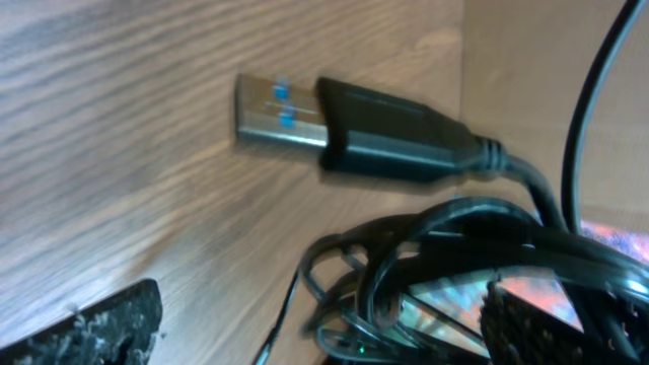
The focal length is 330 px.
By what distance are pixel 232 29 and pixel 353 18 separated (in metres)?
0.176

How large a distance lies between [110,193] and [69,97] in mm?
60

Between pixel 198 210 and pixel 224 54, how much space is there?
0.124 meters

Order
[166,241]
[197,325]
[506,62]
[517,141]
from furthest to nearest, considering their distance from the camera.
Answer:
[517,141] → [506,62] → [197,325] → [166,241]

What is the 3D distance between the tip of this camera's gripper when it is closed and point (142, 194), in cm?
18.1

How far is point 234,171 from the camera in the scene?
0.284 metres

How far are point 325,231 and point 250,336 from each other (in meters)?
0.145

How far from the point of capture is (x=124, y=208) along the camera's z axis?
21.6cm

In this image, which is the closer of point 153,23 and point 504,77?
point 153,23

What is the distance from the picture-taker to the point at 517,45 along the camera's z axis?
26.03 inches

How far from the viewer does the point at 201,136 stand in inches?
9.94

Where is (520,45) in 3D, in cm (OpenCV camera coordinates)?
(39.3, -27.8, 65.8)

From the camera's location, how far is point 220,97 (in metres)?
0.259

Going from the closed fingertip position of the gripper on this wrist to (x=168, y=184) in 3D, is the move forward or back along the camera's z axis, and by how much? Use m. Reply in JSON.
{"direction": "forward", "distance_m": 0.143}

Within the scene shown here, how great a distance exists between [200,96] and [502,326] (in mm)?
236

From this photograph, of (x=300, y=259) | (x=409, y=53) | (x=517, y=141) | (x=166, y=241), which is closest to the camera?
(x=166, y=241)

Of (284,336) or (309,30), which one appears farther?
(284,336)

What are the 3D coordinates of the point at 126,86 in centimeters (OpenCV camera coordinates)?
(-12.4, -6.0, 20.4)

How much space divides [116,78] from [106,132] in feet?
0.109

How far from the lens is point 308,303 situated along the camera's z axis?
416 millimetres

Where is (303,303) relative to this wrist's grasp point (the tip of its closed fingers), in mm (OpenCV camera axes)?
(-26, 116, 313)

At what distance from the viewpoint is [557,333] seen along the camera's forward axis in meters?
0.066

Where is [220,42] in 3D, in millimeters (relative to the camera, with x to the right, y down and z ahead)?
(-80, -107, 250)

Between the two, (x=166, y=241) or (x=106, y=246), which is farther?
(x=166, y=241)

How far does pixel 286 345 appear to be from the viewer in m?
0.395

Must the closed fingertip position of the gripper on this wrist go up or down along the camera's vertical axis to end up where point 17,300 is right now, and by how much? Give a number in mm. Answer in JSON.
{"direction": "down", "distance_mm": 31}

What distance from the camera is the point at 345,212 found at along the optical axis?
0.446 m
